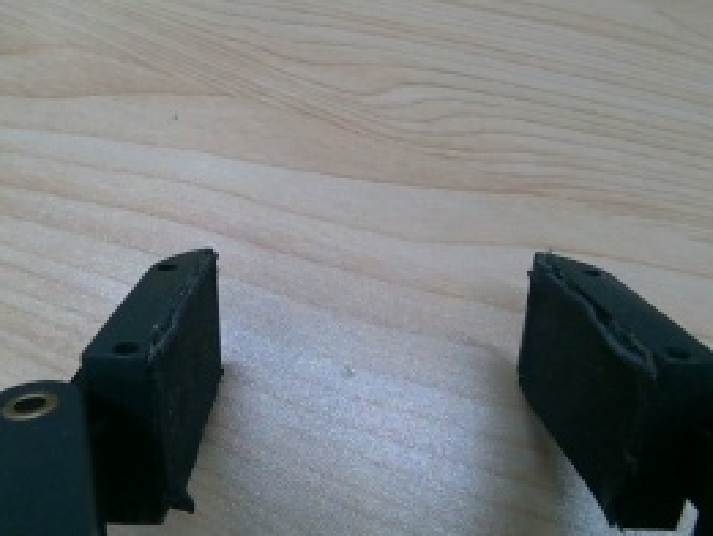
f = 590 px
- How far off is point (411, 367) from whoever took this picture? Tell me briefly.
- Maybe 11.0 cm.
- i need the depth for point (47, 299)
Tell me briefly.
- Depth: 11.3 cm.
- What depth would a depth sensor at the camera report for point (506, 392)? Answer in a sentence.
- Its depth is about 10.8 cm.
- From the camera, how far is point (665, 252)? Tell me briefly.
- Looks like 13.0 cm.
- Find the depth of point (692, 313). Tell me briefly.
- Maybe 12.1 cm.
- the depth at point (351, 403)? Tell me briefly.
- 10.4 cm.
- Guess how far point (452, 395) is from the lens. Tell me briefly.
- Somewhere near 10.7 cm.
